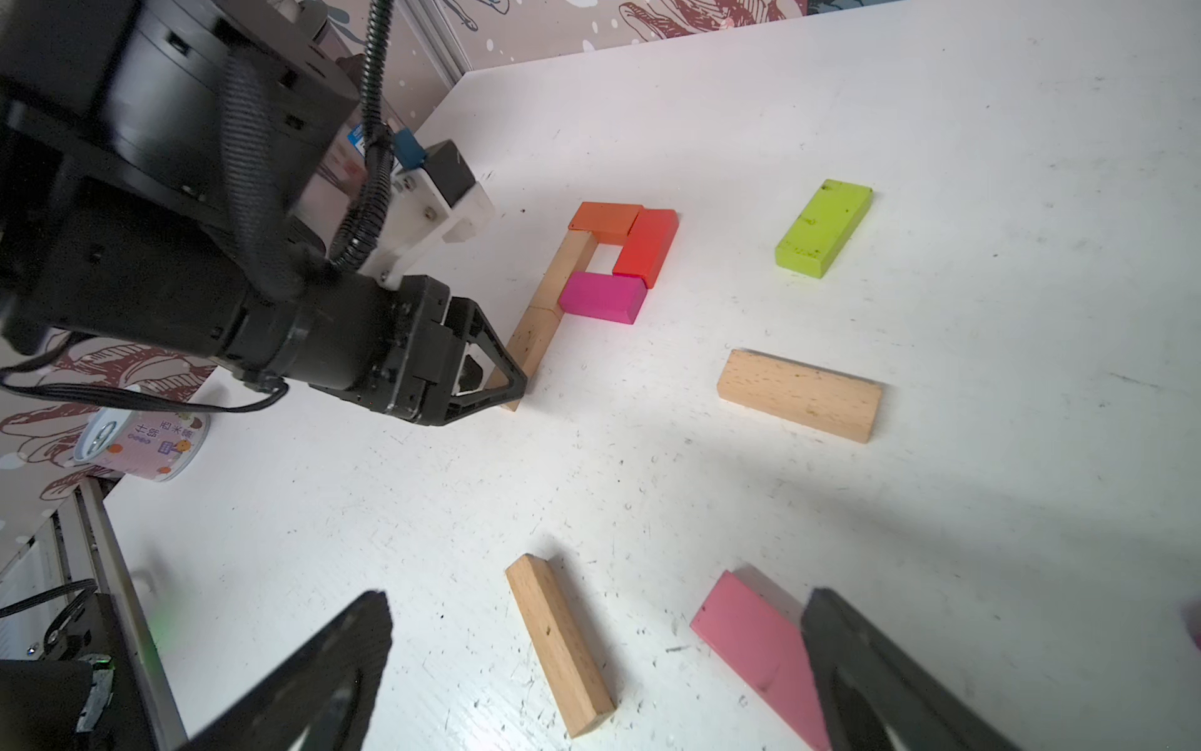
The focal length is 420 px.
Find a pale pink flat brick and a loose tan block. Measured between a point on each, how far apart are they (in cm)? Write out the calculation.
Pale pink flat brick: pixel (748, 638), depth ≈ 17.7 cm
Loose tan block: pixel (558, 643), depth ≈ 19.4 cm
Gap in the image plane ≈ 8.2 cm
Depth gap = 19.4 − 17.7 = 1.7 cm
Total distance = √(gap in the image plane² + depth gap²) = √(8.2² + 1.7²) = 8.4 cm
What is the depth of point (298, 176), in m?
0.14
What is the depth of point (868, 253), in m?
0.26
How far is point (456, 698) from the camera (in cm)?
22.4
